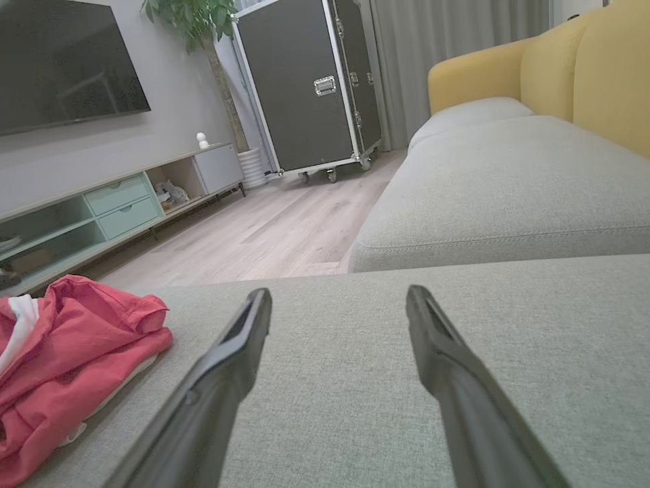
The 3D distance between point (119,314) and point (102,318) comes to 1.8 centimetres.
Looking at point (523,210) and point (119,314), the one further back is point (523,210).
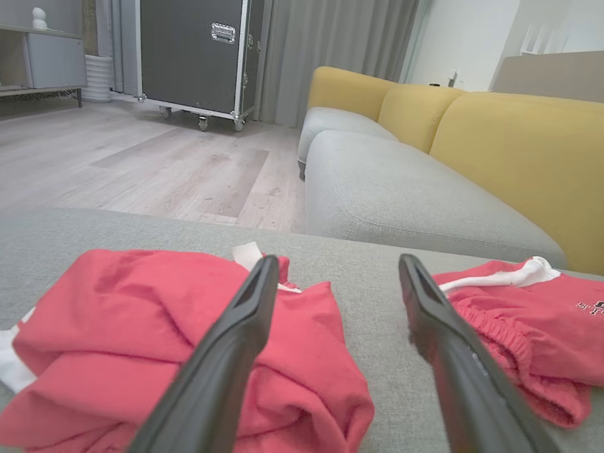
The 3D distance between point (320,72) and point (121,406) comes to 280.3 centimetres.
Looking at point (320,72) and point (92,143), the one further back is point (320,72).
